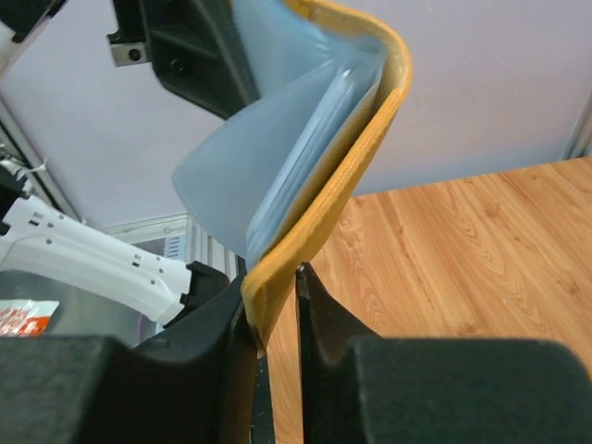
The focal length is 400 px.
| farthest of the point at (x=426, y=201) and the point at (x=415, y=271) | the point at (x=426, y=201) |
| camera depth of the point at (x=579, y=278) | 595 mm |
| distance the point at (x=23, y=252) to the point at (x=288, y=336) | 348 mm |
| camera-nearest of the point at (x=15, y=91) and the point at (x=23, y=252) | the point at (x=23, y=252) |
